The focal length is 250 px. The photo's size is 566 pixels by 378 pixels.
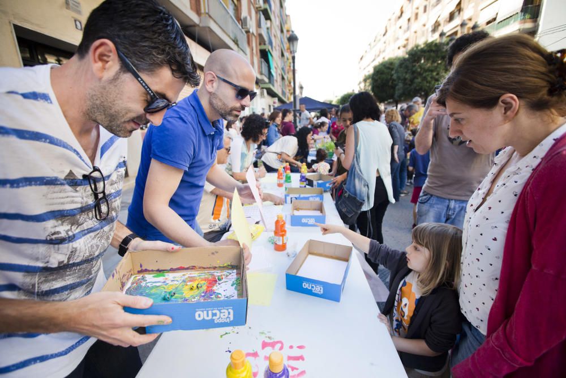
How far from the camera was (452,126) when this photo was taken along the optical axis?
1.26 m

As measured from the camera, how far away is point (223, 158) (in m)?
3.28

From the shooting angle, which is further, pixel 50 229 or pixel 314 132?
pixel 314 132

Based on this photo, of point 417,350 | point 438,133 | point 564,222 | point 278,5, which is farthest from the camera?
point 278,5

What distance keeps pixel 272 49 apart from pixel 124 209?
77.3 feet

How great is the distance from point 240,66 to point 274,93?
27.3 metres

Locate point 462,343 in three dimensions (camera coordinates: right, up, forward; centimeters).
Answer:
(93, -79, 128)

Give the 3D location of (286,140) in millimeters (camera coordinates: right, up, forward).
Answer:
(73, 968, 4941)

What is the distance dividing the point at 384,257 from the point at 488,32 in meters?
1.91

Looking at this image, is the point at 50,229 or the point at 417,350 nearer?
the point at 50,229

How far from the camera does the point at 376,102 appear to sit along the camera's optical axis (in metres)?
2.84

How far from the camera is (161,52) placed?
3.05ft

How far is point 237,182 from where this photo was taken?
86.9 inches

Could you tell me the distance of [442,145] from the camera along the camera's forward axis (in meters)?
2.29

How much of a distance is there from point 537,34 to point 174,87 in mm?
1701

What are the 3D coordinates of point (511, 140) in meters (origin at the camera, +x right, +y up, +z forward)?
(0.92, 0.19, 1.00)

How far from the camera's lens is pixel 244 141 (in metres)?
3.55

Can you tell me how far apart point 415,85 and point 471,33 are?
24740 mm

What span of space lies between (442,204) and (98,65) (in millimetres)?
2638

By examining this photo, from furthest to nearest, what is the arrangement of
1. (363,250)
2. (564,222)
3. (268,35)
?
1. (268,35)
2. (363,250)
3. (564,222)

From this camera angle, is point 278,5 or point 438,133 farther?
point 278,5

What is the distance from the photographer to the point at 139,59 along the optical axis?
2.92 feet

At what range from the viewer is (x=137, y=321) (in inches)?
29.5
